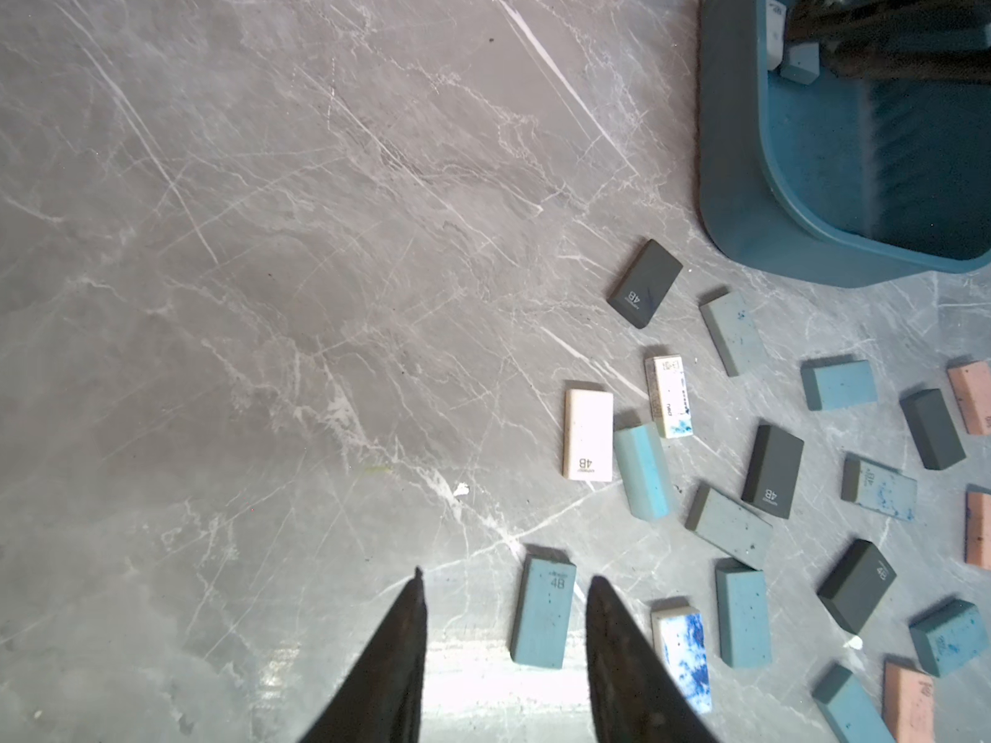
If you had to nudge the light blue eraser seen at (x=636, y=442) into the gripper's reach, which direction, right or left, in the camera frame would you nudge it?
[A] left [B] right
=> A
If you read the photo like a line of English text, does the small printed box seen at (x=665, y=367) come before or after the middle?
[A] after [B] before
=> A
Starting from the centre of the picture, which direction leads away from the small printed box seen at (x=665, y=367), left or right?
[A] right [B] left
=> B
